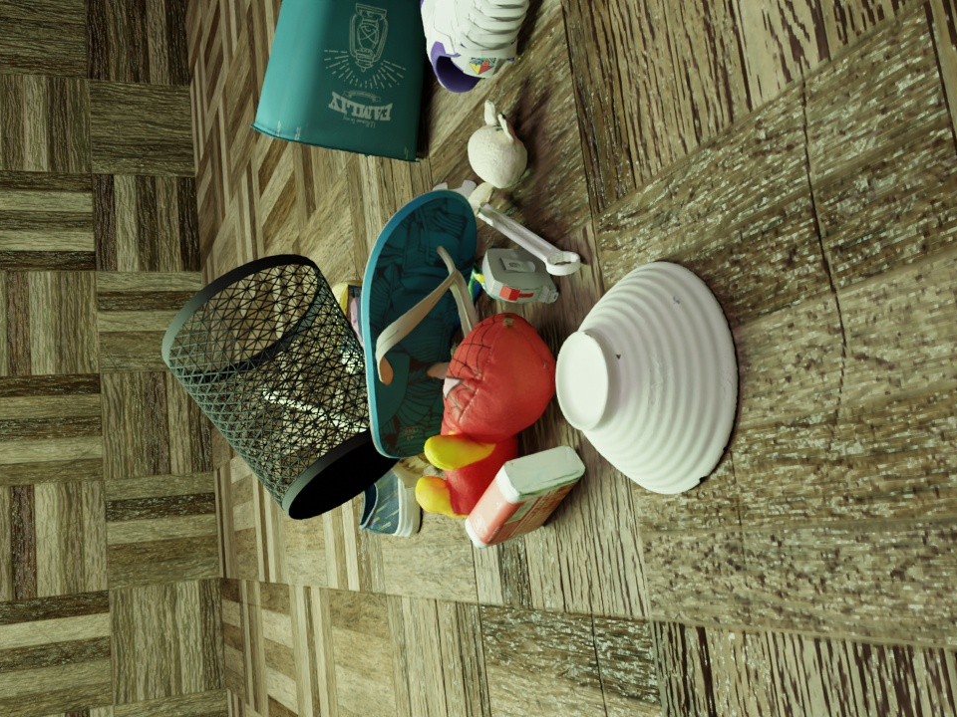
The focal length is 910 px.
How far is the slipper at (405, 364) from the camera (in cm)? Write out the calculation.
Edges: (439, 189), (384, 456)
Actual size across the line of sight ≈ 26.9 cm
Size in the image = √((439 - 384)² + (456 - 189)²) = 273 px
Depth = focal length · actual size / size in the image = 910 · 26.9 / 273 = 89.7 cm
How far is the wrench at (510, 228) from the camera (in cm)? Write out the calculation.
Edges: (463, 182), (574, 272)
Actual size across the line of sight ≈ 14.0 cm
Size in the image = √((574 - 463)² + (272 - 182)²) = 143 px
Depth = focal length · actual size / size in the image = 910 · 14.0 / 143 = 89.1 cm
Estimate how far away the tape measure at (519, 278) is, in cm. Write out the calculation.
Edges: (480, 281), (553, 281)
Actual size across the line of sight ≈ 6.8 cm
Size in the image = 553 - 480 = 73 px
Depth = focal length · actual size / size in the image = 910 · 6.8 / 73 = 84.8 cm
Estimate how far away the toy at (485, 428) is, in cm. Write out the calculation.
Edges: (528, 323), (418, 504)
Actual size across the line of sight ≈ 20.2 cm
Size in the image = √((528 - 418)² + (504 - 323)²) = 212 px
Depth = focal length · actual size / size in the image = 910 · 20.2 / 212 = 86.7 cm
